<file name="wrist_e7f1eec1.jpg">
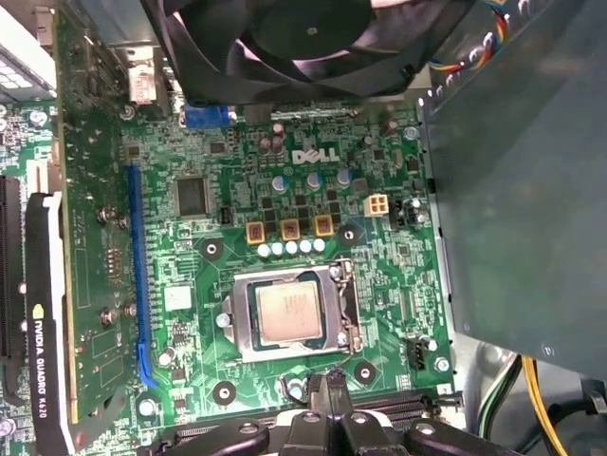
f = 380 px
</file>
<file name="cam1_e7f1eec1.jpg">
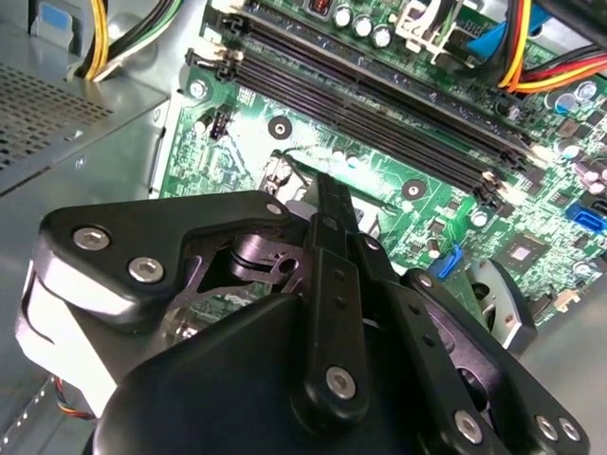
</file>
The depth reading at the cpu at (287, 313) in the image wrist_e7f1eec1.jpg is 197mm.
